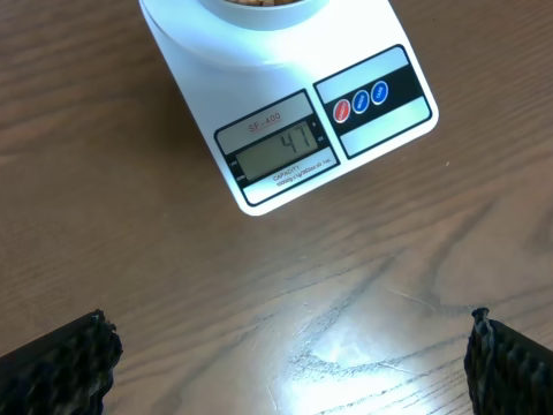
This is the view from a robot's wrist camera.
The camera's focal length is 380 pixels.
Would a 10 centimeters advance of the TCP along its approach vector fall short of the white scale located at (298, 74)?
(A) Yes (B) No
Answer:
(A)
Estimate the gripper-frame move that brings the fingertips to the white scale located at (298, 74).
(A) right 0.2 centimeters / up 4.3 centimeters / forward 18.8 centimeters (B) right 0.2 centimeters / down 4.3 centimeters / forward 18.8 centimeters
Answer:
(A)
